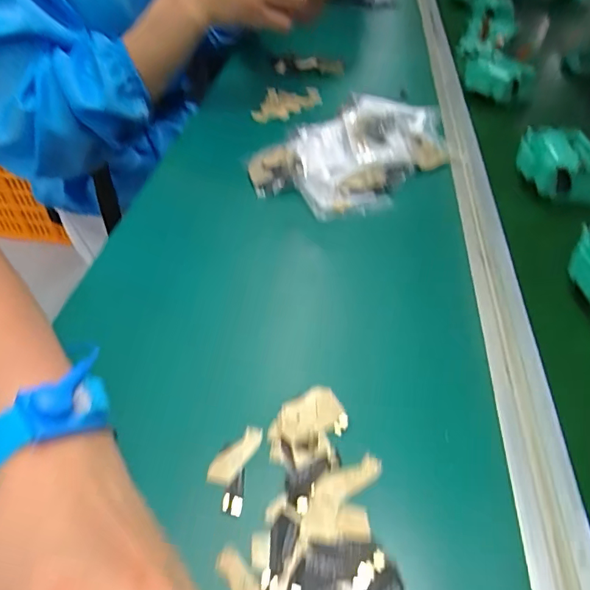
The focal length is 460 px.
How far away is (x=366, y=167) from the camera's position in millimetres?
457

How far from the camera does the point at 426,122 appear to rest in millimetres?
559

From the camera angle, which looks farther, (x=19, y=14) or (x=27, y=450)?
(x=19, y=14)

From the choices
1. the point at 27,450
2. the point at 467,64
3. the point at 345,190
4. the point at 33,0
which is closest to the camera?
the point at 27,450

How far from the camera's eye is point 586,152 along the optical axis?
44.5cm

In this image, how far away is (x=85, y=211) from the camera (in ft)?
2.199

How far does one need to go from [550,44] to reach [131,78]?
0.980m

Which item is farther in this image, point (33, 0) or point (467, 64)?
point (467, 64)

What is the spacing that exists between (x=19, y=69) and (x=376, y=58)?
469mm

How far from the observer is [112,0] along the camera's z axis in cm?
59.6

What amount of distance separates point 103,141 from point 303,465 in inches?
17.99

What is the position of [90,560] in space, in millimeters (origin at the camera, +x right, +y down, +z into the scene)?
(-69, 90, 156)

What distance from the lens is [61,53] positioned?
0.514m

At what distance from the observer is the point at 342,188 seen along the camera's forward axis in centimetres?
44.1

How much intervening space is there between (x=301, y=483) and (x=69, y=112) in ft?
1.584

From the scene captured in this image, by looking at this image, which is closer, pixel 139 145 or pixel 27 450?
pixel 27 450

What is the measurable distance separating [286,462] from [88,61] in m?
0.489

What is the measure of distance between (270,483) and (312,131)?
392 millimetres

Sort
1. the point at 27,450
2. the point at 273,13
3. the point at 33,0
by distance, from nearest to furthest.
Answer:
1. the point at 27,450
2. the point at 33,0
3. the point at 273,13

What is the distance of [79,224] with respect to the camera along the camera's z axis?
731 millimetres

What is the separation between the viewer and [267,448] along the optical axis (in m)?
0.268

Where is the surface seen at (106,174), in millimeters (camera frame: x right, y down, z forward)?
(-275, -175, 671)

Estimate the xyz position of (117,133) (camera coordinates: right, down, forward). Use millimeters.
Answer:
(-210, -190, 544)
